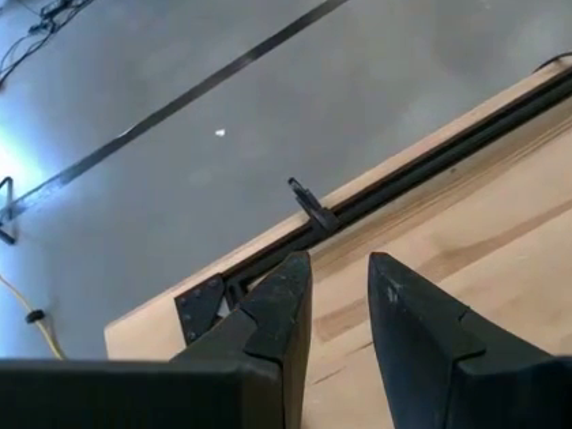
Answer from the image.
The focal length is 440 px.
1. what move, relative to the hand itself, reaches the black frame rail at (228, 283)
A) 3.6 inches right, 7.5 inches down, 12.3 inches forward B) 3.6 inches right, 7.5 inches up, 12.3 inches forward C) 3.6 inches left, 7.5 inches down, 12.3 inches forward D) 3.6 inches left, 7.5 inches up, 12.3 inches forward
C
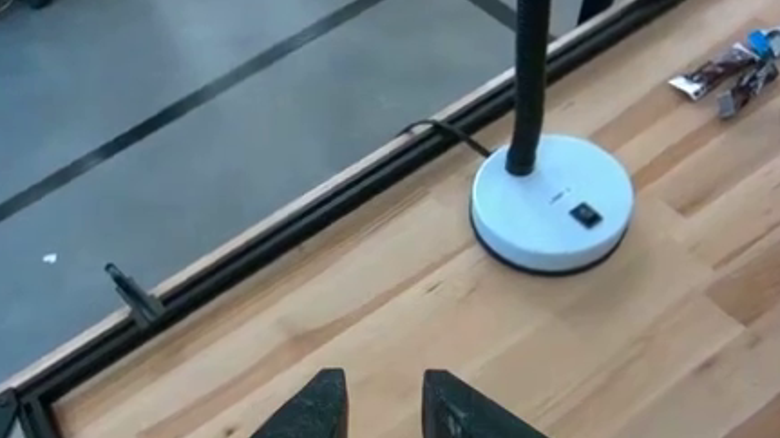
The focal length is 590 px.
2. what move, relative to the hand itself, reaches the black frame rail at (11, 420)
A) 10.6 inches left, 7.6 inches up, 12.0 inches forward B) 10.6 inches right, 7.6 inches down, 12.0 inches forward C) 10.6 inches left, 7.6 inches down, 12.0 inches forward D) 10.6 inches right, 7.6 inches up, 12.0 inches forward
C
